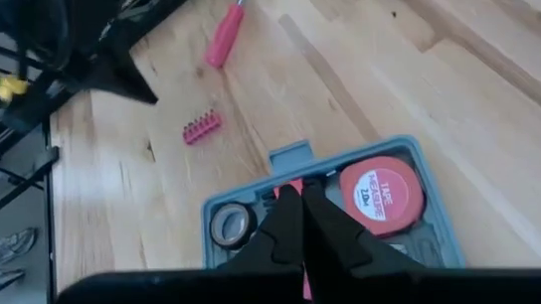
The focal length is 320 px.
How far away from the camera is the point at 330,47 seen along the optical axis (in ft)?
1.13

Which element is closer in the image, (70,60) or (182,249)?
(70,60)

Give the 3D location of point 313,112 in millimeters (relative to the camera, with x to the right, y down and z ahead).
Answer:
(44, -39, 324)

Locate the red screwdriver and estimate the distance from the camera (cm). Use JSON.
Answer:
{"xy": [227, 29], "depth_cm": 40.4}

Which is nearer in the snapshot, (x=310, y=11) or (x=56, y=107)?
(x=310, y=11)

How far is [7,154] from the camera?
1.870ft

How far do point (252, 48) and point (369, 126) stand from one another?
0.611 feet

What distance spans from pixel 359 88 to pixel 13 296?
1.92 meters

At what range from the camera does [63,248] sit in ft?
1.38

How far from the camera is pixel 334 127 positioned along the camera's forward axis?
0.31 meters

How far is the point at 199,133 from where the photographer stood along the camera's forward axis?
38.4 cm

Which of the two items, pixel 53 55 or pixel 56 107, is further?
pixel 56 107

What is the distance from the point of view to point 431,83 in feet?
0.93

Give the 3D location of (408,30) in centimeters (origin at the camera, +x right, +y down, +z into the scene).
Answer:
(13.4, -11.8, 31.1)

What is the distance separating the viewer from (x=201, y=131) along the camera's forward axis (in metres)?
0.38

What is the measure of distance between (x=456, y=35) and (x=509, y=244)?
0.18 metres

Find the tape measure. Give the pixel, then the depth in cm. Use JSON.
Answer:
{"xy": [382, 193], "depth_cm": 23.9}

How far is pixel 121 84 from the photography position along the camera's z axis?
31.3cm

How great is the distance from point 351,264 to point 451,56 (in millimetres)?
286
